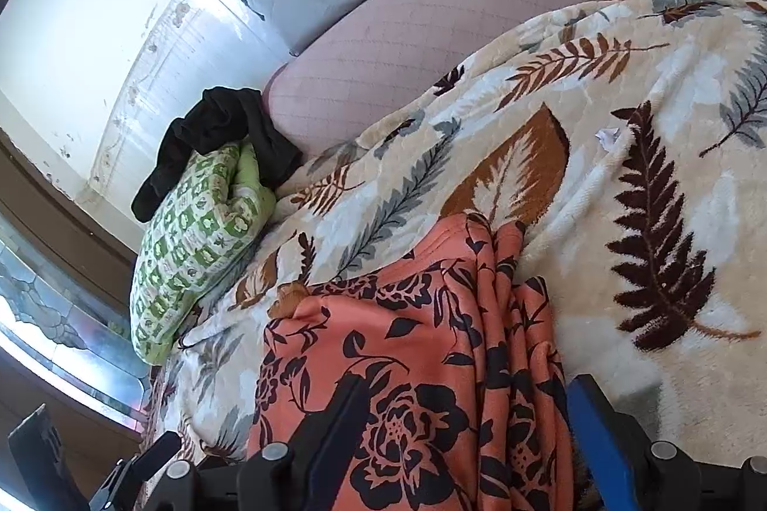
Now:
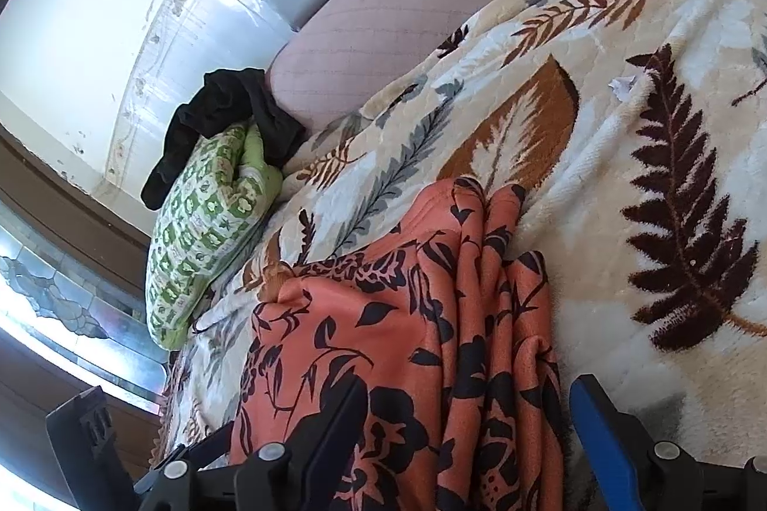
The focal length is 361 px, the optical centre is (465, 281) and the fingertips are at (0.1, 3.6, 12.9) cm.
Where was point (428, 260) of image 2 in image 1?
[455, 282]
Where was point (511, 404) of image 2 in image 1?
[530, 393]
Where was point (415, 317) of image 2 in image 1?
[442, 329]
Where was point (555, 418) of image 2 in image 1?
[563, 405]
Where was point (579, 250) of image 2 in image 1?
[572, 275]
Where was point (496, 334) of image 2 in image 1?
[513, 341]
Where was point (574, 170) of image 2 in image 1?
[567, 210]
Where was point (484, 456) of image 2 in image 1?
[513, 433]
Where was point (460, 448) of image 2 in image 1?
[497, 426]
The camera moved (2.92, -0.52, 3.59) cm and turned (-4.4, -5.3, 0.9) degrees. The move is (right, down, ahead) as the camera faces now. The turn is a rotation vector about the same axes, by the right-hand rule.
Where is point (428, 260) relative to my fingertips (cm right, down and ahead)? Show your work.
Same point in image 1: (455, 282)
Lens distortion: small
With the camera's turn undone = (455, 282) rotated by (4.4, 5.3, -0.9) degrees = (488, 254)
Shift in x = 488 - 428 = 60 px
Pixels from centre = 488 - 465 = 23 px
Depth = (focal length * move right - pixels from centre * move ahead) / shift = (361 * 2.92 - 23 * 3.59) / 60 = (1054.12 - 82.57) / 60 = 971.55 / 60 = 16.2 cm
Right of the camera = (x - centre x) * depth / focal length = (428 - 465) * 16.2 / 361 = -1.7 cm
Down from the camera = (y - centre y) * depth / focal length = (260 - 281) * 16.2 / 361 = -0.9 cm
From the fingertips = (right, down, depth) - fingertips = (-1.7, -0.9, 16.2) - (0.1, 3.6, 12.9) = (-1.8, -4.5, 3.3) cm
Would the fingertips close on that exact spot? no
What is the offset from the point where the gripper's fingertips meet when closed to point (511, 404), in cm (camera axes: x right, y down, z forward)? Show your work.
Same point in image 1: (530, 393)
Lens distortion: small
With the camera's turn undone = (530, 393) rotated by (4.4, 5.3, -0.9) degrees = (565, 364)
Shift in x = 565 - 511 = 54 px
Pixels from centre = 565 - 465 = 100 px
Depth = (focal length * move right - pixels from centre * move ahead) / shift = (361 * 2.92 - 100 * 3.59) / 54 = (1054.12 - 359) / 54 = 695.12 / 54 = 12.9 cm
Right of the camera ~ 1.7 cm
Down from the camera ~ 4.6 cm
From the fingertips = (right, down, depth) - fingertips = (1.7, 4.6, 12.9) - (0.1, 3.6, 12.9) = (1.6, 1.0, 0.0) cm
Would the fingertips close on that exact spot? yes
